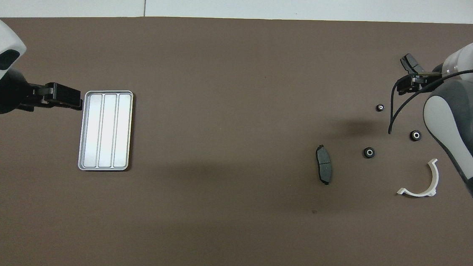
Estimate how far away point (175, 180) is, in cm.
85.7
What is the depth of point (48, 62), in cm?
90.8
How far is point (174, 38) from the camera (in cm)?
92.2
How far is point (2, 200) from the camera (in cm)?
84.2
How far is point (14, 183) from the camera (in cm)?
84.9
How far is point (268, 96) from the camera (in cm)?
89.4
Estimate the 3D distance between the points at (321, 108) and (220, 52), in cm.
36.3
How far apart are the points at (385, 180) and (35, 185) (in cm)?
103.9
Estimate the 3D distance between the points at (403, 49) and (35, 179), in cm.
119.5
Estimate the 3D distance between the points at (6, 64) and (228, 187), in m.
0.59
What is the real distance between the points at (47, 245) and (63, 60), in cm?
55.5
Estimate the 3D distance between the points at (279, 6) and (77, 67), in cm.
66.7
